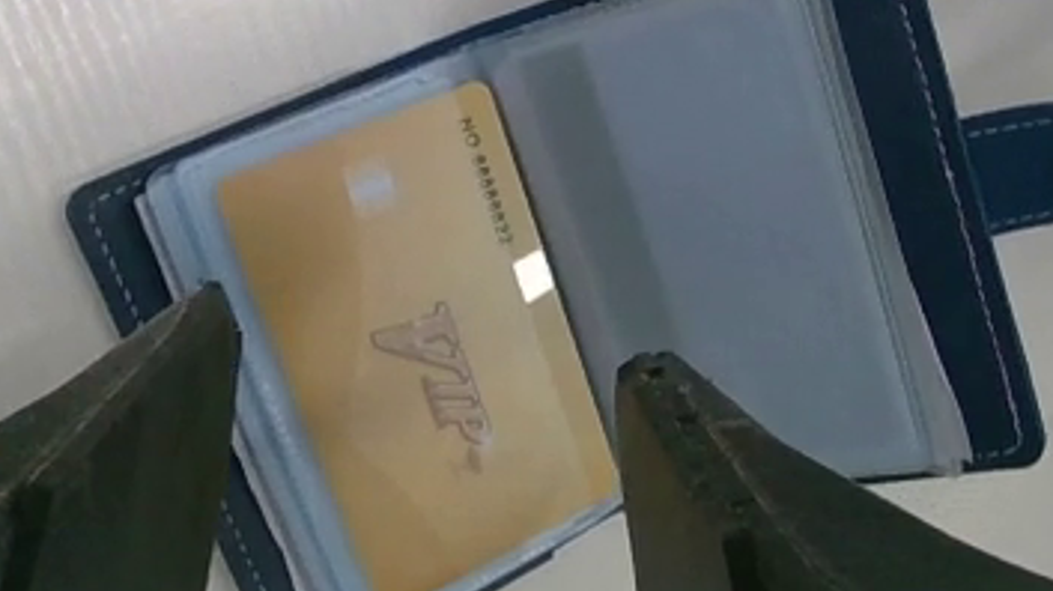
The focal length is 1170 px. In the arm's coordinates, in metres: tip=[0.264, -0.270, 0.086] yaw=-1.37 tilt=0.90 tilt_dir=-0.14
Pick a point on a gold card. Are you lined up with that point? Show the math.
Gold card: pixel (386, 240)
Going straight down, the gripper lands at: (306, 327)
Error right in the image ≈ 0.014 m
Error up in the image ≈ 0.014 m
Image right, in the arm's axes = (cos(yaw), sin(yaw)) = (cos(-1.37), sin(-1.37)) = (0.199, -0.980)
Image up, in the arm's axes = (-sin(yaw), cos(yaw)) = (0.980, 0.199)
Move = error right × image right + error up × image up = 0.014 × (0.199, -0.980) + 0.014 × (0.980, 0.199) = (0.017, -0.011) m
Target = tip + move = (0.264, -0.270) + (0.017, -0.011) = (0.281, -0.281) m
Length of the move = √(0.017² + (-0.011)²) = 0.02025 m
Lined up (within 0.02 m)? 0.02025 ≥ 0.02, so no
